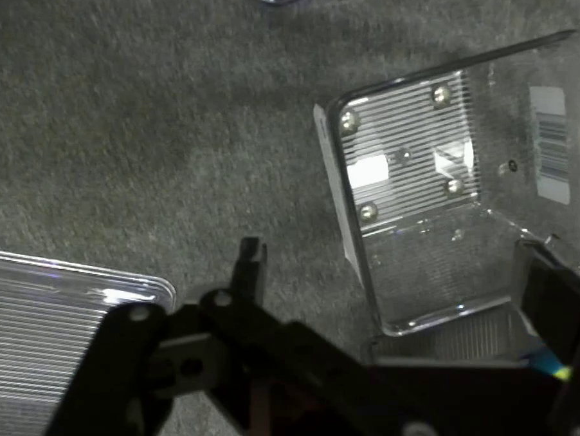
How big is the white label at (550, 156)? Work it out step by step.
Real size ≈ 6.8 cm
Endpoints: (546, 87), (554, 201)
Apparent size = √((554 - 546)² + (201 - 87)²) = 114 px
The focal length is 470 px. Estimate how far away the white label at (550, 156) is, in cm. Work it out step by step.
Distance from the camera = focal length × real size / apparent size = 470 × 6.8 / 114 = 28.0 cm
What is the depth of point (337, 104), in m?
0.24
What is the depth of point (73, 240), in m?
0.24
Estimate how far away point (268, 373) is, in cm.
9.1
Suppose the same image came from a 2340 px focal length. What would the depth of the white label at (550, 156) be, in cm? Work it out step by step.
Distance from the camera = focal length × real size / apparent size = 2340 × 6.8 / 114 = 139.6 cm
